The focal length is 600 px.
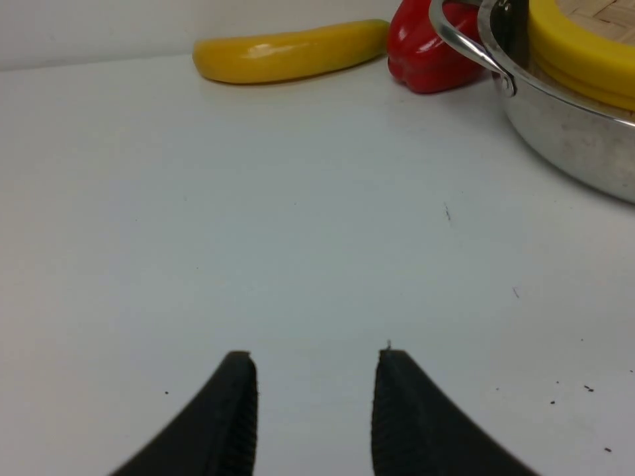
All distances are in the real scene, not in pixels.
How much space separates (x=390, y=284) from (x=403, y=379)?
217 millimetres

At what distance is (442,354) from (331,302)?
62 mm

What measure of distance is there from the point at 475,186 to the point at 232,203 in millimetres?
152

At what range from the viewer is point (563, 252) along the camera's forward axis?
1.076 ft

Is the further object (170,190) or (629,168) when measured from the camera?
(170,190)

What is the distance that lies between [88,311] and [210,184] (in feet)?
0.39

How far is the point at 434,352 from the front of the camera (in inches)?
11.12

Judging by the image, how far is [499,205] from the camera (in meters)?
0.36

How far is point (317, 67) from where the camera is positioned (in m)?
0.48

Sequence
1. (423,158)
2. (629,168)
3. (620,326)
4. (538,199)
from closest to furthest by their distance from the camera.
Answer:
(620,326) < (629,168) < (538,199) < (423,158)

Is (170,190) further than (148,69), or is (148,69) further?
(148,69)

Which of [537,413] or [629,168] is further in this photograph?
[629,168]

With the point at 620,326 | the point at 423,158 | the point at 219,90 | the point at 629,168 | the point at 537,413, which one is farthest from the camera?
the point at 219,90

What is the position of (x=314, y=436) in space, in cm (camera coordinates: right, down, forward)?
(-0.1, 8.4, 25.3)

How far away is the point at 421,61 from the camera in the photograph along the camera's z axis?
433mm

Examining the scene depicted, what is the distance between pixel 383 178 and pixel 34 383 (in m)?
0.23

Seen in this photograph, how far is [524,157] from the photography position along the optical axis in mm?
395

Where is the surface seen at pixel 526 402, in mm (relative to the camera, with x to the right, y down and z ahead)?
(90, 71, 261)

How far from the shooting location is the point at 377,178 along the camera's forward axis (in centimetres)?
38.7

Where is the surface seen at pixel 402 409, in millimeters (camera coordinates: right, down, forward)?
(13, 27, 93)

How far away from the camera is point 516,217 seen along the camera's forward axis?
35.1 centimetres

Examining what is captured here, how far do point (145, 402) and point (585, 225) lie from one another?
0.25m

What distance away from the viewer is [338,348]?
28.7 cm
